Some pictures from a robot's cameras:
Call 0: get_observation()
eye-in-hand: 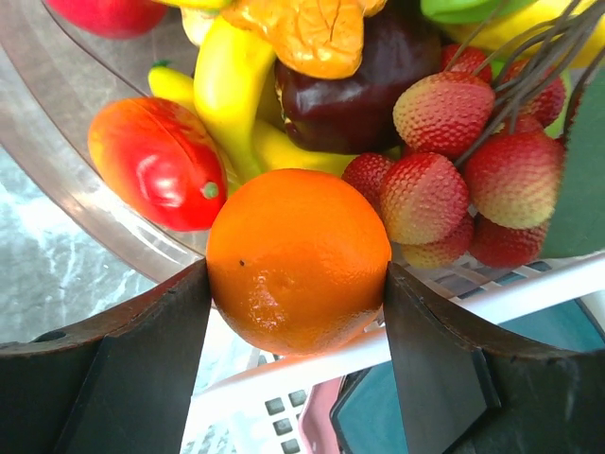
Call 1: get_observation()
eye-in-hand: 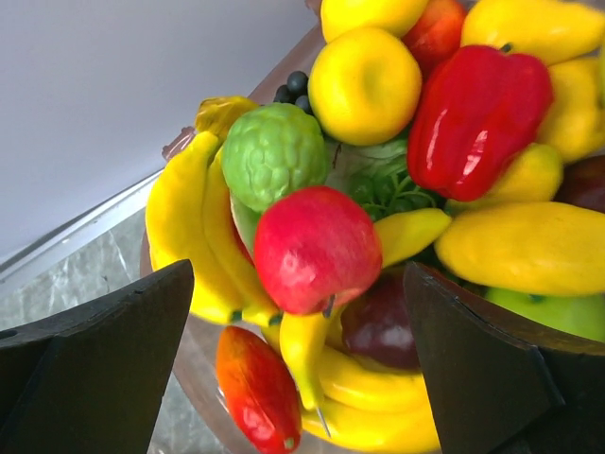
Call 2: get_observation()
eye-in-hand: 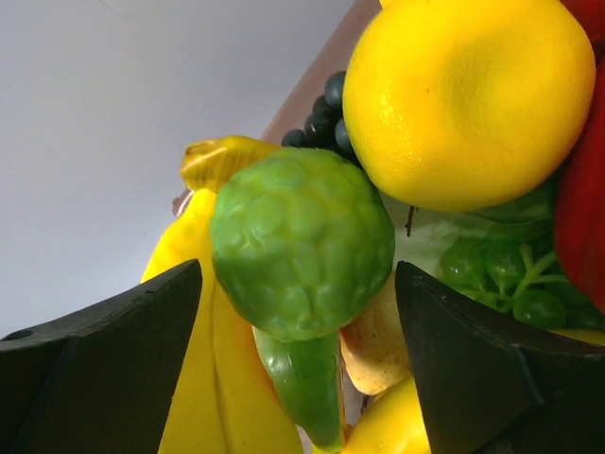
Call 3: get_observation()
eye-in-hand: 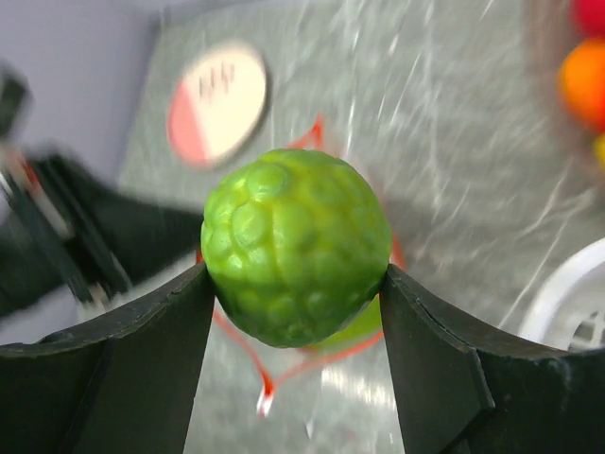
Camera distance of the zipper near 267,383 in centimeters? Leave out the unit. 47.8
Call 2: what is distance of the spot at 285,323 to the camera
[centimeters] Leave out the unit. 12.3
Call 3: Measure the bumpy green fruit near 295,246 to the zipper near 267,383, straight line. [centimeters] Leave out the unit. 41.8
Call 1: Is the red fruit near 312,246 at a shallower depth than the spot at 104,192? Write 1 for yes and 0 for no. 1
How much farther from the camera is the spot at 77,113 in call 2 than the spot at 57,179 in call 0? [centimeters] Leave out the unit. 3.2
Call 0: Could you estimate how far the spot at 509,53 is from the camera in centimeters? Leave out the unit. 17.7
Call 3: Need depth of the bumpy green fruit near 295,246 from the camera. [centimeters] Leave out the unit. 11.3
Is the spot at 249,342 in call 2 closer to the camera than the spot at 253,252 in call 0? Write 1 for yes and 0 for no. 0
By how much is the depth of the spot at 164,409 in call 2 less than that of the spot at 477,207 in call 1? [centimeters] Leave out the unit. 13.5
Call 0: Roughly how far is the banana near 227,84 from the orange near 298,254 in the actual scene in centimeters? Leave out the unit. 9.5
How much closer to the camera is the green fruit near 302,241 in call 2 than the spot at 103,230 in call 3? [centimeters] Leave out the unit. 10.6
